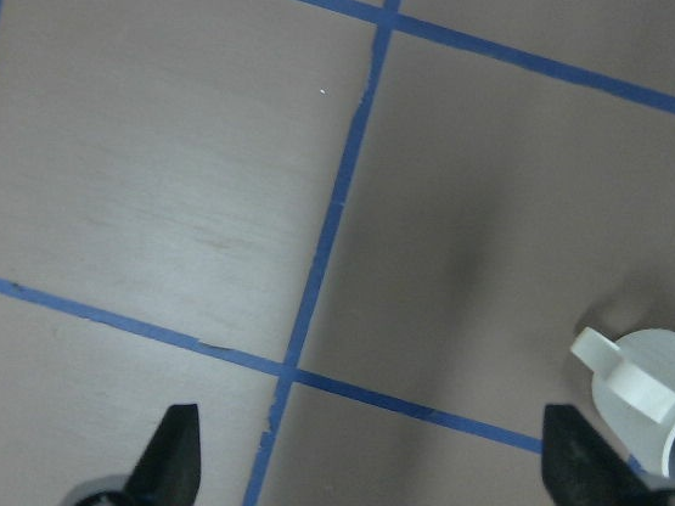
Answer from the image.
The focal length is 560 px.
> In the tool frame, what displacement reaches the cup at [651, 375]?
right: 16.8 centimetres, then down: 4.7 centimetres, then forward: 14.8 centimetres
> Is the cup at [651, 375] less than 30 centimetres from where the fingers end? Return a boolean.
true
